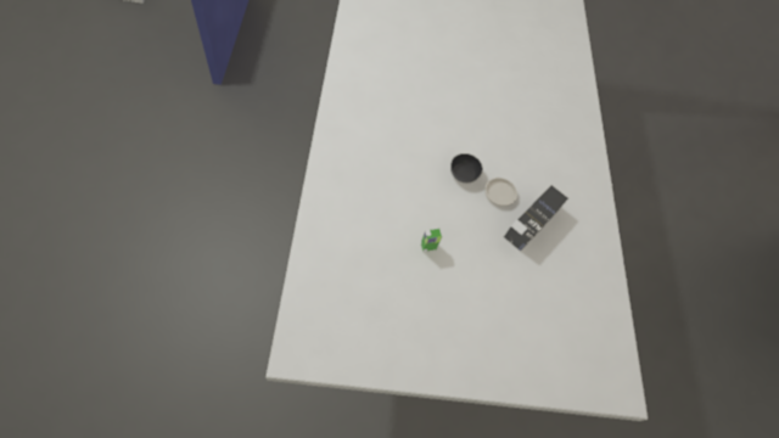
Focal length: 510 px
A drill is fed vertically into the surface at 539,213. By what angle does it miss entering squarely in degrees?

0 degrees

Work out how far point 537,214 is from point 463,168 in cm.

20.3 centimetres

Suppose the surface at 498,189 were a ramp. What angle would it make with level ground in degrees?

0 degrees

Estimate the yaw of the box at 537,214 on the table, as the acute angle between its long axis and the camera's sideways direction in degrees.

46 degrees

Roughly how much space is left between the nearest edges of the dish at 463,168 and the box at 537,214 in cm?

12.7 centimetres

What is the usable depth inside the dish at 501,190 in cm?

1.0 centimetres

